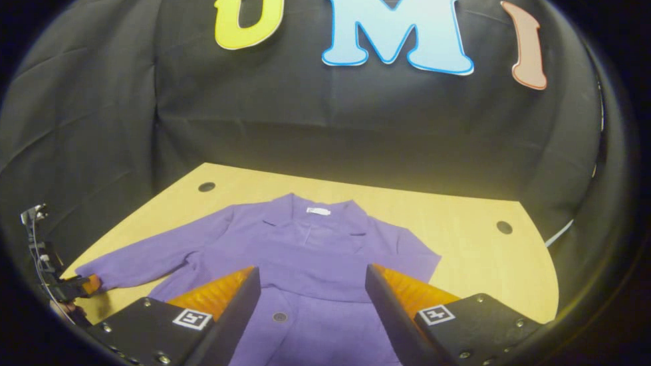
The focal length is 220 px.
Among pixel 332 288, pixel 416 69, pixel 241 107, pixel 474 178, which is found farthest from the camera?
pixel 241 107

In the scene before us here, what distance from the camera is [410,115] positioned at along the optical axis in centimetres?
45.4

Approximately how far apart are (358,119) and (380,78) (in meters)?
0.129

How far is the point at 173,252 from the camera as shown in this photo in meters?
0.324

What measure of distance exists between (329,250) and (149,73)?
3.323ft

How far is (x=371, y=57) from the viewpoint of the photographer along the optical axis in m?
0.403

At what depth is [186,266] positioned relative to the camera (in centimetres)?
29.8

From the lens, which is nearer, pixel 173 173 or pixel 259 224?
pixel 259 224

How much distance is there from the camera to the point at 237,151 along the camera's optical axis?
66.3cm

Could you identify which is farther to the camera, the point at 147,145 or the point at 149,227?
the point at 147,145

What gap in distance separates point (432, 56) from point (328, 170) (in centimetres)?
44.1

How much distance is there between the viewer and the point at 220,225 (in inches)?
16.22

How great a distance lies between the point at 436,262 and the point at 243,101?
0.665 meters

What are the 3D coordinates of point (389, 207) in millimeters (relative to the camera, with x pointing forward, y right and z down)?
(512, 159, 70)

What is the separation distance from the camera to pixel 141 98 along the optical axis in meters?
0.571

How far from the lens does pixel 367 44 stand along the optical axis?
38.7 cm

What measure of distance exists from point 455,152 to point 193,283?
653 millimetres

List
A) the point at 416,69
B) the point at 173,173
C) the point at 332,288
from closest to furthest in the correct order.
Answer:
the point at 332,288, the point at 416,69, the point at 173,173

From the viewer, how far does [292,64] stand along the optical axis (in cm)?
46.7

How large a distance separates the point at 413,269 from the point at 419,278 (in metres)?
0.024

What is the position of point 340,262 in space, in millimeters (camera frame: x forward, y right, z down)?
(347, 28, 156)

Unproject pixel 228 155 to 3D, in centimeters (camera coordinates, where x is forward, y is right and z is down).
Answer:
(68.6, -33.8, -10.6)

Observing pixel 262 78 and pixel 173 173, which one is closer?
pixel 262 78
